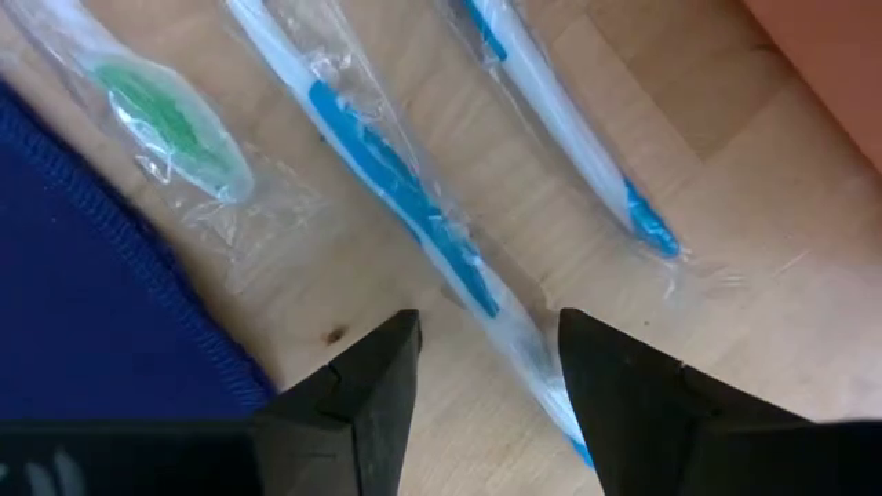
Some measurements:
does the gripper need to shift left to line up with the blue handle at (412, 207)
yes
